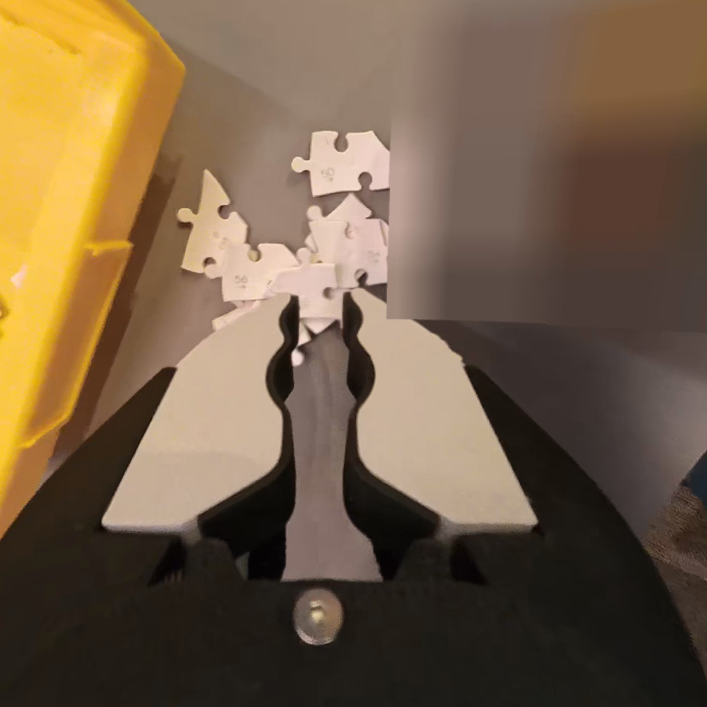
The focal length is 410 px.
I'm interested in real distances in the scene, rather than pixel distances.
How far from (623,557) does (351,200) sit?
0.137 meters

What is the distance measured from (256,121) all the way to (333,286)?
71 mm

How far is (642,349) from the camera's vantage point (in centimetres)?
18.3

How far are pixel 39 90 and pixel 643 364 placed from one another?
268mm

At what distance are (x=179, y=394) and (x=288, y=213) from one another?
10.4cm

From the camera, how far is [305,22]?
0.144m

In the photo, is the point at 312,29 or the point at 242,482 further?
the point at 312,29

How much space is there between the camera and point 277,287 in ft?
0.545

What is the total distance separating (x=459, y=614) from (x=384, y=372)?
0.162 feet

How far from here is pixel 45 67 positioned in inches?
5.63

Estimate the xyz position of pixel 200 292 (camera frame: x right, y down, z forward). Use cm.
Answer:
(-6.8, -2.7, 17.3)

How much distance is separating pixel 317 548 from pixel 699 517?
3.784 feet

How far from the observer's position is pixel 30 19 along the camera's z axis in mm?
126

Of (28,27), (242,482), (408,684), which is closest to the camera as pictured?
(408,684)

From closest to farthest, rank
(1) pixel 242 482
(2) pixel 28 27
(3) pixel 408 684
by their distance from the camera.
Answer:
(3) pixel 408 684
(1) pixel 242 482
(2) pixel 28 27

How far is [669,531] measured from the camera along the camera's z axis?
1027 millimetres

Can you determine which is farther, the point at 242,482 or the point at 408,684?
the point at 242,482

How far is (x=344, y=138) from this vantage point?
0.157 metres

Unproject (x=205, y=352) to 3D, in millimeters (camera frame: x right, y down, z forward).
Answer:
(-36, 0, 96)

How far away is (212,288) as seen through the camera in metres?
0.172

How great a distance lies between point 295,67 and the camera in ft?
0.487

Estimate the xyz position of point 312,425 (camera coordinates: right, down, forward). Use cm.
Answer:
(-2.1, 3.3, 19.2)
